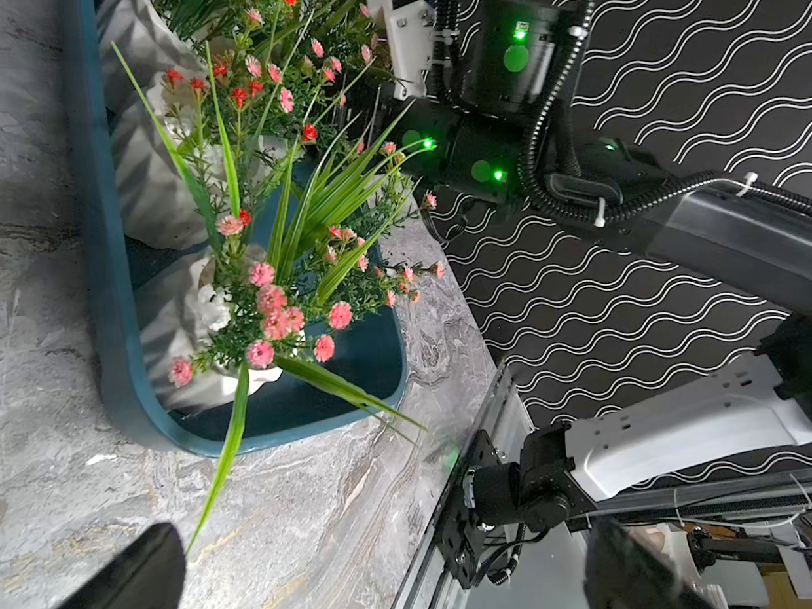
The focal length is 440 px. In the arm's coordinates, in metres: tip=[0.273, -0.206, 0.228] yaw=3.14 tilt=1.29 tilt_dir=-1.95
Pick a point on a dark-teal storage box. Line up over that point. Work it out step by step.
Dark-teal storage box: at (107, 269)
Where the gripper would land: (19, 602)
Offset right in the picture: about -0.039 m (measured parallel to the ground, though from here the point appears right of the landing spot)
Offset up in the picture: about 0.129 m
Picture right, in the arm's axes = (cos(yaw), sin(yaw)) = (cos(3.14), sin(3.14)) = (-1.000, 0.002)
Picture up, in the arm's axes = (-sin(yaw), cos(yaw)) = (-0.002, -1.000)
Move = offset right * picture right + offset up * picture up = -0.039 * (-1.000, 0.002) + 0.129 * (-0.002, -1.000) = (0.039, -0.129) m
Target = tip + move = (0.273, -0.206) + (0.039, -0.129) = (0.312, -0.335) m
Distance to move = sqrt(0.039^2 + (-0.129)^2) = 0.135 m
Lined up before the move (within 0.02 m)? 0.135 >= 0.02, so no
